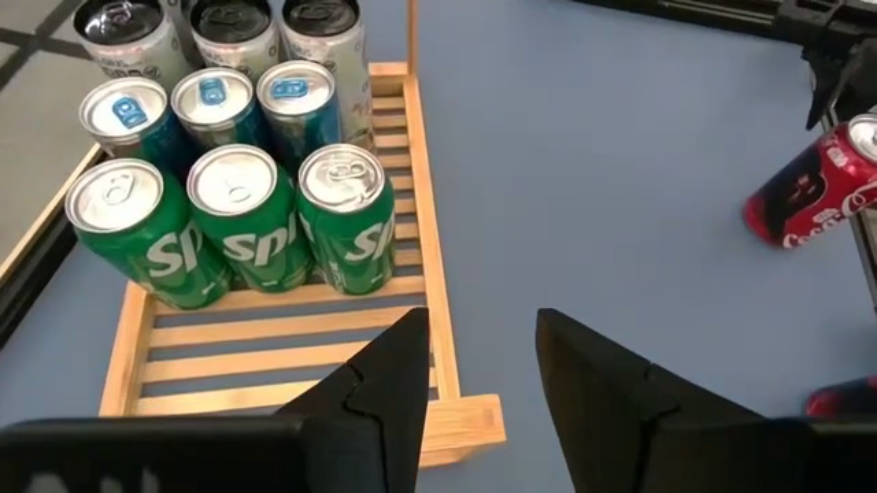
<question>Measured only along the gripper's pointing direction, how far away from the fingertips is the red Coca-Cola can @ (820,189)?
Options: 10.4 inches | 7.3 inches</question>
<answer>10.4 inches</answer>
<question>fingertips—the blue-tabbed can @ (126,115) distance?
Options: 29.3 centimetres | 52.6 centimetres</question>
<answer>29.3 centimetres</answer>
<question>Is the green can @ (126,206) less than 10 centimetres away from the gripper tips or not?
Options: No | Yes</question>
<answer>No</answer>
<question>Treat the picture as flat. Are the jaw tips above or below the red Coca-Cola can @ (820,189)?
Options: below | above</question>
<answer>below</answer>
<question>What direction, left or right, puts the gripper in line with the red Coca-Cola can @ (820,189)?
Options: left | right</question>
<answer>right</answer>
